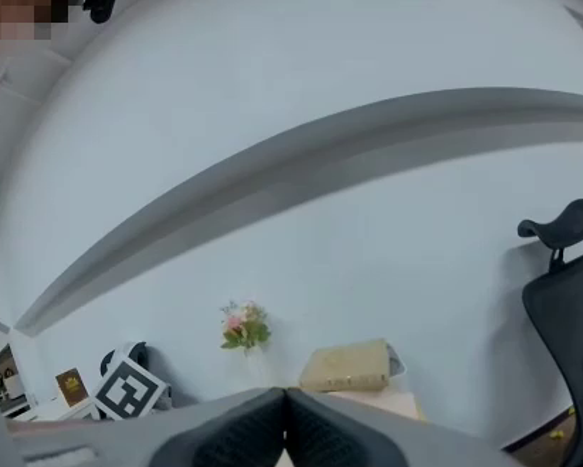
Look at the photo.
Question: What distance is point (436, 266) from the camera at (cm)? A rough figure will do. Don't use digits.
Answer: sixty-three centimetres

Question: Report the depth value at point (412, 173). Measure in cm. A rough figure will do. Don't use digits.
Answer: sixty-eight centimetres

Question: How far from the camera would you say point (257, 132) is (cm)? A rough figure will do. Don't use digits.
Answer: sixty-one centimetres

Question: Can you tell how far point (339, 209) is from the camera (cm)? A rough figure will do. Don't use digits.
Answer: seventy-one centimetres

